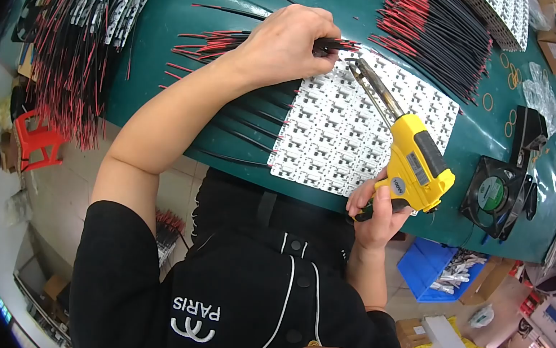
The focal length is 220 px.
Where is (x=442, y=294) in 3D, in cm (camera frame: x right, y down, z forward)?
(117.7, 93.6, 113.1)

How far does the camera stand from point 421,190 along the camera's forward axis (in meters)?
0.170

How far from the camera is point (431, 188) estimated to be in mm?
159

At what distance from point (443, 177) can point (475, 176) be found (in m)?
0.261

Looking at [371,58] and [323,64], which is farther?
[371,58]

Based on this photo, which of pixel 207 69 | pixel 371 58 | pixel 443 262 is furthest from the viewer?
pixel 443 262

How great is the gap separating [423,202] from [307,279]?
14.1 cm

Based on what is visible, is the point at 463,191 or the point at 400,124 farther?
the point at 463,191

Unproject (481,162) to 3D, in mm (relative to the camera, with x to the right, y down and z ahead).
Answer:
(366, -16, 275)

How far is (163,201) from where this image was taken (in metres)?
1.277

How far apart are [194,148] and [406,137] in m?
0.259

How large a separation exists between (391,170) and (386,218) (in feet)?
0.168

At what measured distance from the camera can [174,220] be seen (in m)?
1.248

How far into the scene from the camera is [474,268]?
41.37 inches

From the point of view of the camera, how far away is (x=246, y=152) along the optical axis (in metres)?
0.288

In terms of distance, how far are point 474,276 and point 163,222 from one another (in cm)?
218.2

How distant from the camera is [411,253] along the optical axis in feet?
4.148

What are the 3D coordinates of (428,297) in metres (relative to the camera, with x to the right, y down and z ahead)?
(0.991, 0.873, 1.082)

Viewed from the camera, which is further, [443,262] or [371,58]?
[443,262]

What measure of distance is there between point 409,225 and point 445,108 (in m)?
0.227

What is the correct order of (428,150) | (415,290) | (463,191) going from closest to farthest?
(428,150)
(463,191)
(415,290)

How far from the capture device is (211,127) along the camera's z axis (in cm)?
28.2

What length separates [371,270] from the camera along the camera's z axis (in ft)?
0.913
